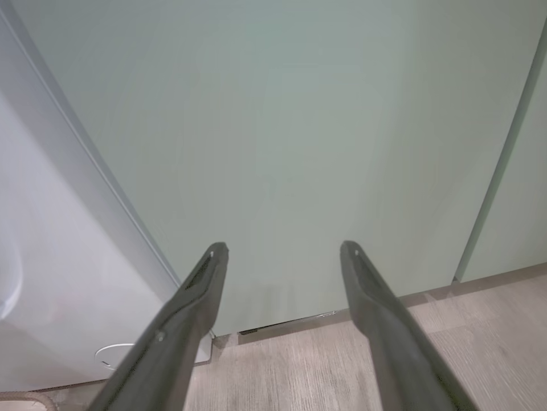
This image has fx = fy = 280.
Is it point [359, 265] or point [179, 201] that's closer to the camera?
Point [359, 265].
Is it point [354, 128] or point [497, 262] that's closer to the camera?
Point [354, 128].
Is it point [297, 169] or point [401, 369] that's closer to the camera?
Point [401, 369].
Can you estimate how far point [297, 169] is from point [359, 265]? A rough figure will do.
About 0.22 m.
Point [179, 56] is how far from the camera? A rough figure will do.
About 0.23 m.
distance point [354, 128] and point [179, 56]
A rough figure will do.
About 0.17 m.
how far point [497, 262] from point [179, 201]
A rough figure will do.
About 0.53 m.
